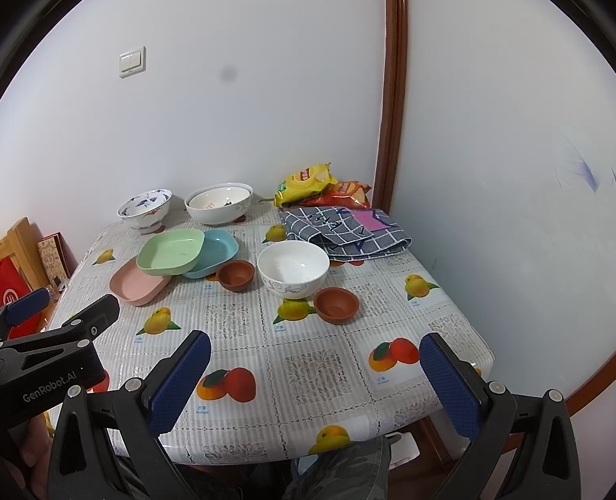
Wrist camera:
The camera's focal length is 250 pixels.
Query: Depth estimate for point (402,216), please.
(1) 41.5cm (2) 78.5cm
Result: 2
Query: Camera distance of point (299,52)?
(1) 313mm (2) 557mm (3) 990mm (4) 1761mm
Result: 2
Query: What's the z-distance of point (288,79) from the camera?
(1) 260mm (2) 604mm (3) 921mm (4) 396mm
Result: 2
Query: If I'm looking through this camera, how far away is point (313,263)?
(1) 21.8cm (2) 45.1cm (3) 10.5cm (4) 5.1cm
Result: 2
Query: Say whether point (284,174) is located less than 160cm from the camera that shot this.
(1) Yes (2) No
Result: 1
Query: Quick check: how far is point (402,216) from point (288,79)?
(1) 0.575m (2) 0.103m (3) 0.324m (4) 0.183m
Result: 1
